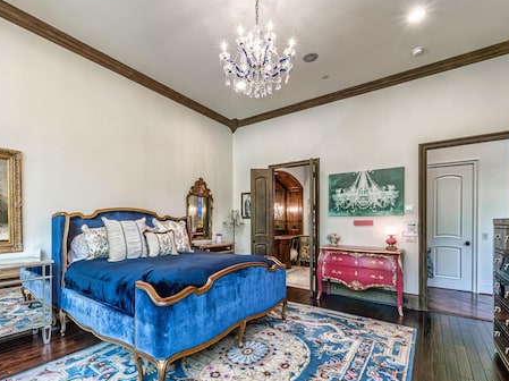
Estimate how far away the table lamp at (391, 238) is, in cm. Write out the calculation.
Edges: (392, 225), (390, 250)
Real size ~ 37.5 cm
Size in the image = sqrt((392 - 390)**2 + (250 - 225)**2) = 25 px
Focal length ~ 260 px
Depth = focal length * real size / size in the image = 260 * 37.5 / 25 = 390.0 cm
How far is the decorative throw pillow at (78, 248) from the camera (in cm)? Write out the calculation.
Edges: (78, 234), (78, 260)
Real size ~ 31.8 cm
Size in the image = 260 - 234 = 26 px
Depth = focal length * real size / size in the image = 260 * 31.8 / 26 = 318.0 cm
